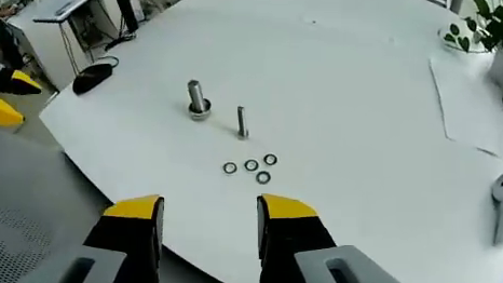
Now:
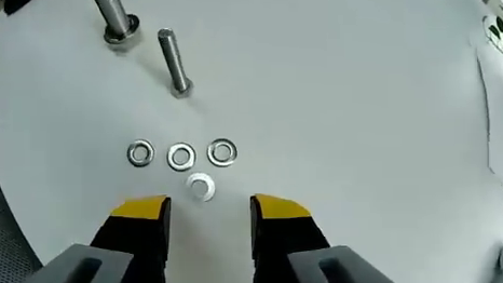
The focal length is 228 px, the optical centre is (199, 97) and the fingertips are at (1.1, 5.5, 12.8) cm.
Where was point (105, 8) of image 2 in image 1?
[194, 97]
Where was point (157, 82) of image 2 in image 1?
[228, 134]
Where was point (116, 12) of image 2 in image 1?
[199, 99]
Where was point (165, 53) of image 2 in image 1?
[239, 119]
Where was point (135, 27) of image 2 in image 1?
[209, 106]
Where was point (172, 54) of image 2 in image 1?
[242, 119]
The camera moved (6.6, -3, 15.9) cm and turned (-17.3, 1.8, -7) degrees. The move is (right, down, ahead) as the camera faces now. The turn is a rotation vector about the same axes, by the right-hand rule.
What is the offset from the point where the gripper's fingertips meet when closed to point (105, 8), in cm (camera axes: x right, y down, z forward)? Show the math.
Same point in image 1: (194, 97)
Lens distortion: too large to triangulate
Estimated depth ~ 16.2 cm
Right of the camera ~ -7.6 cm
Down from the camera ~ -7.2 cm
From the fingertips = (right, down, depth) - fingertips = (-7.6, -7.2, 16.2) - (1.1, 5.5, 12.8) = (-8.7, -12.7, 3.4) cm
Between the fingers? no
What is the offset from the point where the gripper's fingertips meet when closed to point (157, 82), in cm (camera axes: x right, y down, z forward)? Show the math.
Same point in image 1: (228, 134)
Lens distortion: small
With the camera's turn undone = (228, 134) rotated by (17.3, -1.8, 7) degrees = (220, 68)
Disparity in x = 220 - 157 = 63 px
Pixels from centre = 220 - 199 = 21 px
Depth = (focal length * move right - pixels from centre * move ahead) / disparity = (228 * 6.6 - 21 * 15.9) / 63 = (1504.8 - 333.9) / 63 = 1170.9 / 63 = 18.6 cm
Right of the camera = (x - centre x) * depth / focal length = (157 - 199) * 18.6 / 228 = -3.4 cm
Down from the camera = (y - centre y) * depth / focal length = (82 - 97) * 18.6 / 228 = -1.2 cm
From the fingertips = (right, down, depth) - fingertips = (-3.4, -1.2, 18.6) - (1.1, 5.5, 12.8) = (-4.5, -6.7, 5.8) cm
Between the fingers? no
